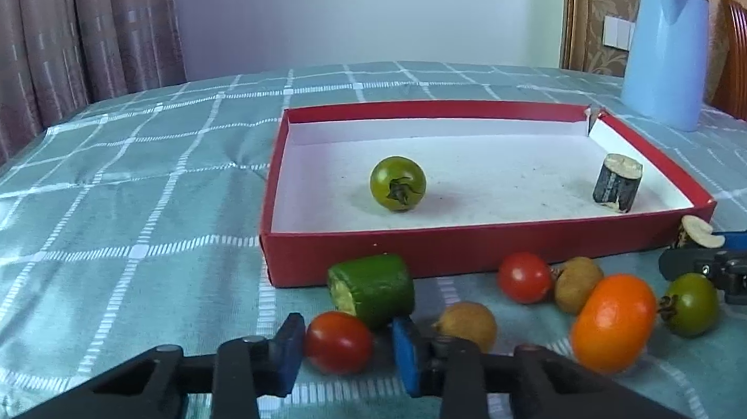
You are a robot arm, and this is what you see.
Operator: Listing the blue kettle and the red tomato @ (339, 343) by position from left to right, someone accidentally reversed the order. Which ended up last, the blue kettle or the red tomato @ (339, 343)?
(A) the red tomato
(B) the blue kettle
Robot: A
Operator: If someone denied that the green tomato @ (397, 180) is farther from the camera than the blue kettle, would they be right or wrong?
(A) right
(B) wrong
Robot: A
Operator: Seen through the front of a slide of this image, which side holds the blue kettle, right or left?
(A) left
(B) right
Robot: B
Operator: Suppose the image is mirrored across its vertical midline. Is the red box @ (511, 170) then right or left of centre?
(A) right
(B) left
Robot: B
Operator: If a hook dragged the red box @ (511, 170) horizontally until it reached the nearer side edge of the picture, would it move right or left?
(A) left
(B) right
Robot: B
